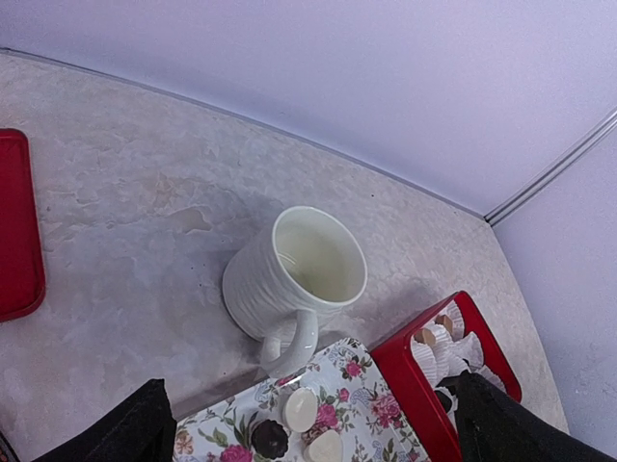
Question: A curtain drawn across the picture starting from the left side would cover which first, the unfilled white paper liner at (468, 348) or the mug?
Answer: The mug

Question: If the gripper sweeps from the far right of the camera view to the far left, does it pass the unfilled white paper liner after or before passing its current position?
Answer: Before

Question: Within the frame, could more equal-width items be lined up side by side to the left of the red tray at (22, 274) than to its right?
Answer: No

